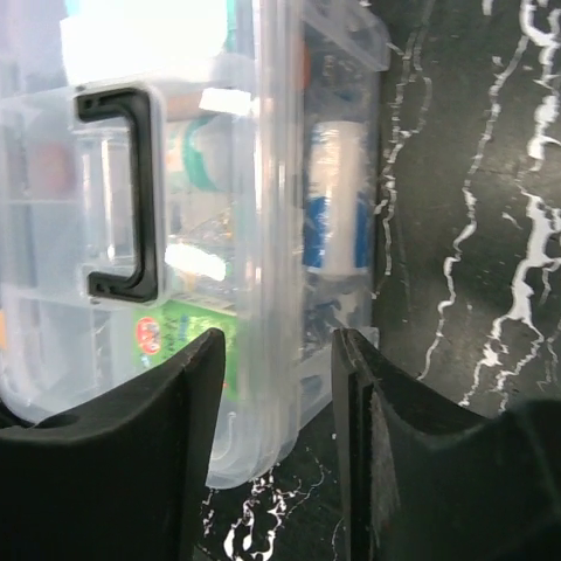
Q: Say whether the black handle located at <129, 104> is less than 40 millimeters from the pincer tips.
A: no
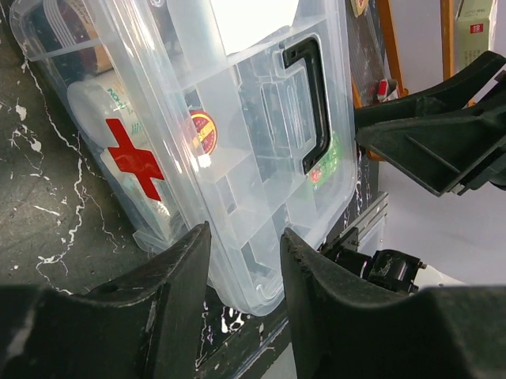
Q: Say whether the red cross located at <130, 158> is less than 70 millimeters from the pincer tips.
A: no
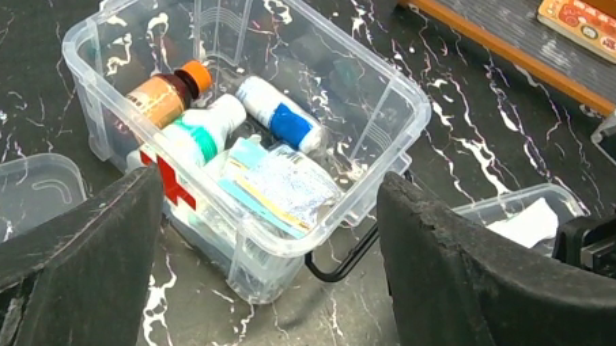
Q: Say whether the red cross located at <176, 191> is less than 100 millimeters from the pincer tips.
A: no
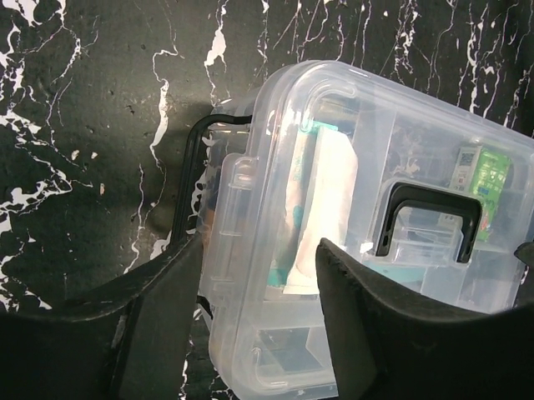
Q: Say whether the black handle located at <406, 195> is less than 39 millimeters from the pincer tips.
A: no
